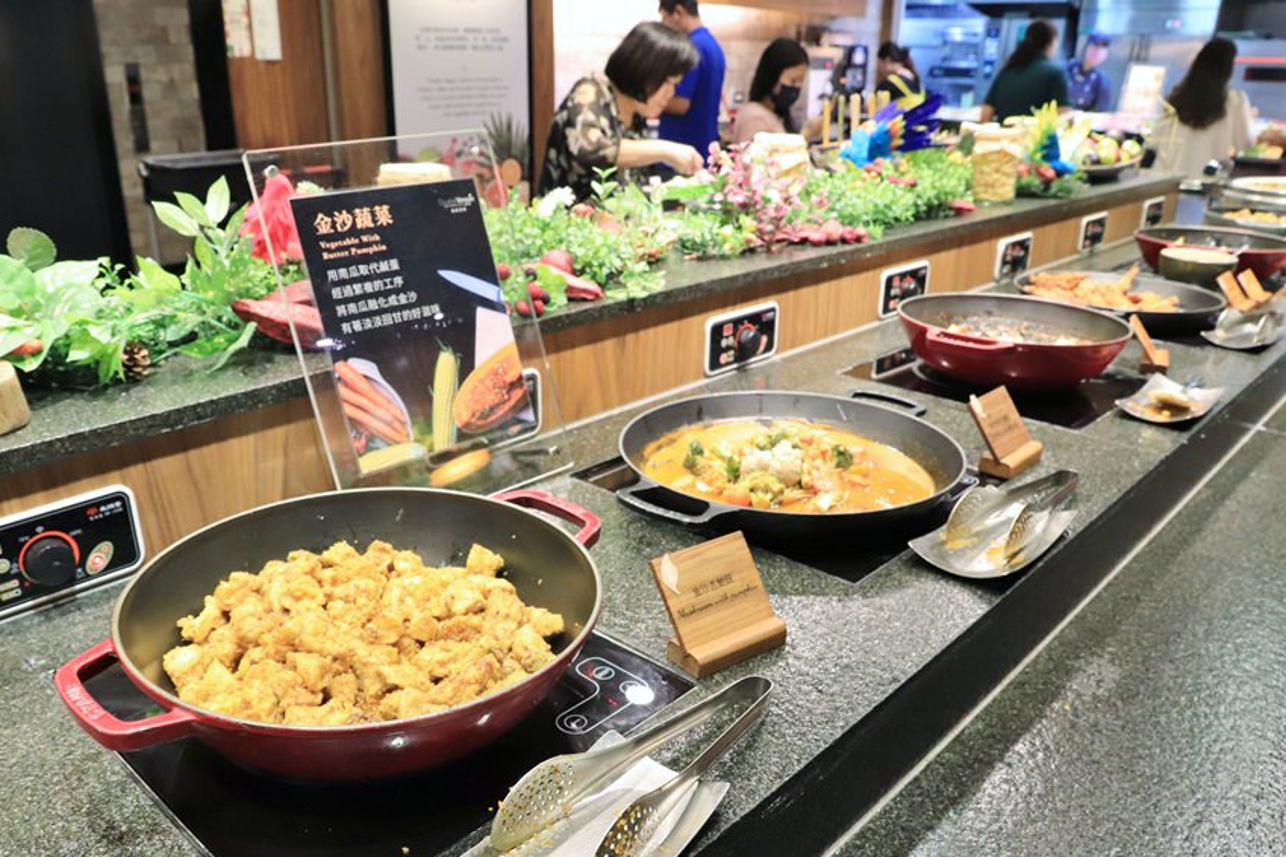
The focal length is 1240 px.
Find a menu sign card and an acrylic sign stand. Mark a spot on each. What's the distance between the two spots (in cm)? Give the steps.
Menu sign card: pixel (414, 321), depth ≈ 104.1 cm
Acrylic sign stand: pixel (396, 327), depth ≈ 102.9 cm
Gap in the image plane ≈ 1.5 cm
Depth gap = 104.1 − 102.9 = 1.2 cm
Straight-line distance = √(gap in the image plane² + depth gap²) = √(1.5² + 1.2²) = 1.9 cm
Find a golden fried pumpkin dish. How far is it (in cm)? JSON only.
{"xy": [359, 638], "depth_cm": 76.2}
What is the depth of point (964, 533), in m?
1.01
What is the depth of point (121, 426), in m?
0.93
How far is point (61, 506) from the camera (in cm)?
91.0
